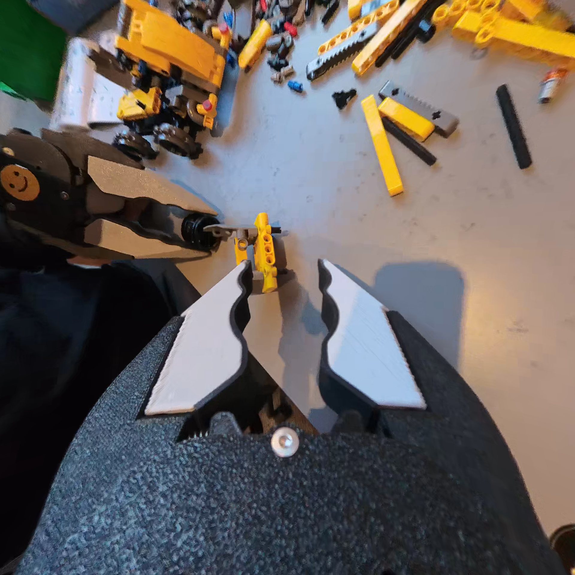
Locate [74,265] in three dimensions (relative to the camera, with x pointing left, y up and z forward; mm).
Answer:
(350, 37, 396)

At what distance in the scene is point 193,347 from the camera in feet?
0.26

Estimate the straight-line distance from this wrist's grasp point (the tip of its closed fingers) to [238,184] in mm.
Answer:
118

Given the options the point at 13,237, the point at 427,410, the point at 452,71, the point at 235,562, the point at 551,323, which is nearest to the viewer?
the point at 235,562

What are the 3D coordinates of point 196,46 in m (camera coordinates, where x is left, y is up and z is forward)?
(0.075, 0.198, 0.198)

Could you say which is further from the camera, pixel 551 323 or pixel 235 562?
pixel 551 323

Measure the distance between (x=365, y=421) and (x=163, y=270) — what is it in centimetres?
45.6

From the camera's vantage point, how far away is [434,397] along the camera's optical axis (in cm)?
6.5

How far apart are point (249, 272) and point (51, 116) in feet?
2.24

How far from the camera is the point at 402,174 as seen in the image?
153mm

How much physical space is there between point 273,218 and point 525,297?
167mm

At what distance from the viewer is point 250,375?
0.22 meters

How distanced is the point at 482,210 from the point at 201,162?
0.25 metres

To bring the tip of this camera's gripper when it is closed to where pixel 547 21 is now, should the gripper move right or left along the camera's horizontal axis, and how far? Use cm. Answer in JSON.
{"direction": "right", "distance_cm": 12.9}

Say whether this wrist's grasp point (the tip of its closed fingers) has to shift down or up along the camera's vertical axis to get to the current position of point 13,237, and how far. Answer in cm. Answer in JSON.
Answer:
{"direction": "up", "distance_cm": 4.9}

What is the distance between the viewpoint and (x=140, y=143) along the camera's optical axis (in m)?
0.27

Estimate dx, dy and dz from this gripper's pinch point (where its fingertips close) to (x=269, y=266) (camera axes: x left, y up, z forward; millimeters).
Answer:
(12, 1, 20)

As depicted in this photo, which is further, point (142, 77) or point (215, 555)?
point (142, 77)

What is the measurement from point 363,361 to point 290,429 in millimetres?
32

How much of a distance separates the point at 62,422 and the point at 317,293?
1.048 ft

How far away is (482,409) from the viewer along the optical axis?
0.06 metres

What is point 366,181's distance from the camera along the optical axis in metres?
0.17

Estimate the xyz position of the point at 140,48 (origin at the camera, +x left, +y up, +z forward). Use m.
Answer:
(0.116, 0.189, 0.190)

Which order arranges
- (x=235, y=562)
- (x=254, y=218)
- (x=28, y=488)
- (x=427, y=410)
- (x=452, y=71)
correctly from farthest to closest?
1. (x=28, y=488)
2. (x=254, y=218)
3. (x=452, y=71)
4. (x=427, y=410)
5. (x=235, y=562)

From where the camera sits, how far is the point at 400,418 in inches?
2.37

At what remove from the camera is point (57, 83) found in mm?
489

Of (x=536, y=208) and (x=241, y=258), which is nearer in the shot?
(x=536, y=208)
